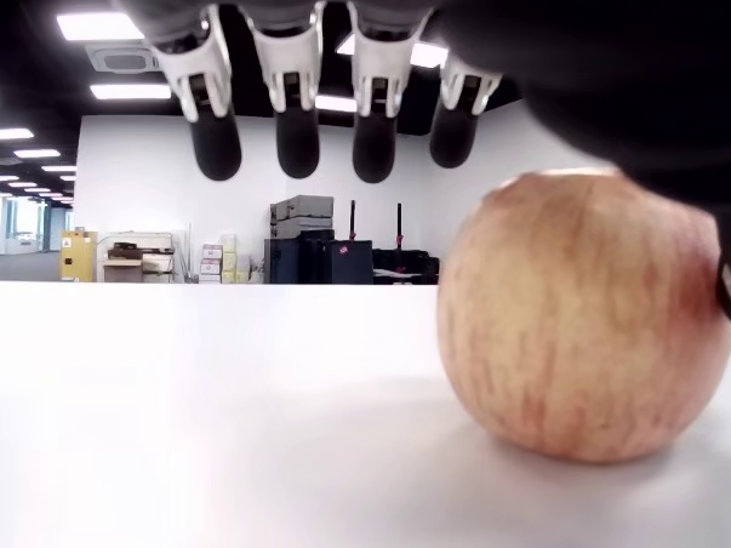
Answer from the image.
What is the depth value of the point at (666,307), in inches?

3.5

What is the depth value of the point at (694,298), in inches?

3.5

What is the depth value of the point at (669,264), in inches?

3.5

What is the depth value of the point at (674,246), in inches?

3.6

